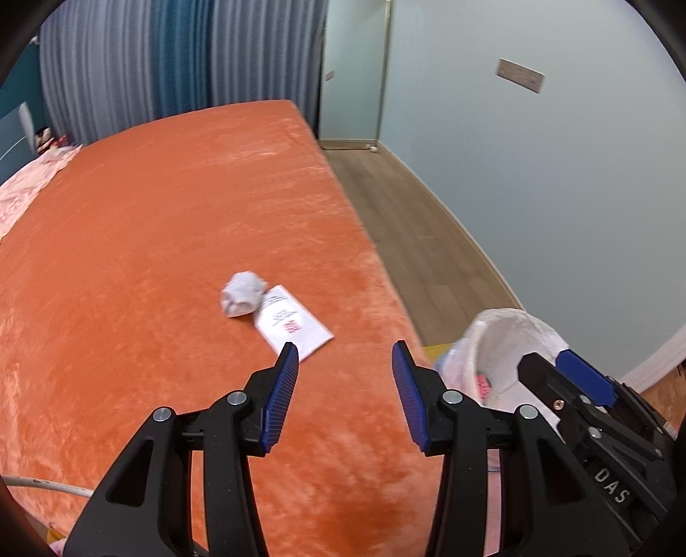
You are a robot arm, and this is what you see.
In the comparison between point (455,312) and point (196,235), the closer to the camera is point (196,235).
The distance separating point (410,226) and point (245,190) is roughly 99.5 cm.
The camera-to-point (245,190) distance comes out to 55.5 cm.
